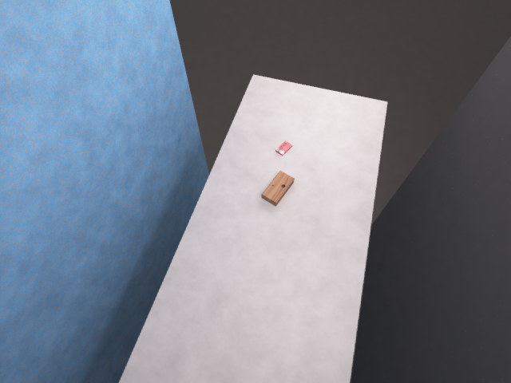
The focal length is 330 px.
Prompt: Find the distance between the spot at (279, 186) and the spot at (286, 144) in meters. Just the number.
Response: 0.170

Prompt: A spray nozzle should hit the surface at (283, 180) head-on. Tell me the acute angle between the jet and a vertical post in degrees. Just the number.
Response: 1

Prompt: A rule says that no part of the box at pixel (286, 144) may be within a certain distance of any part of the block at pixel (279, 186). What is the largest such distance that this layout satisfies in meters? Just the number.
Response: 0.071

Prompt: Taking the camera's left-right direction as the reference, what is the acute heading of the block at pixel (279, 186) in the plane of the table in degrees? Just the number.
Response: 55

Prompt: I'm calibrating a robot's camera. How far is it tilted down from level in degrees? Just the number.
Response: 60

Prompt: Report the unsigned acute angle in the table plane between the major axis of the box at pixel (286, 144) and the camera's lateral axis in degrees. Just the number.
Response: 49

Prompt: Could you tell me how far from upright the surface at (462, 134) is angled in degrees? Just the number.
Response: 0

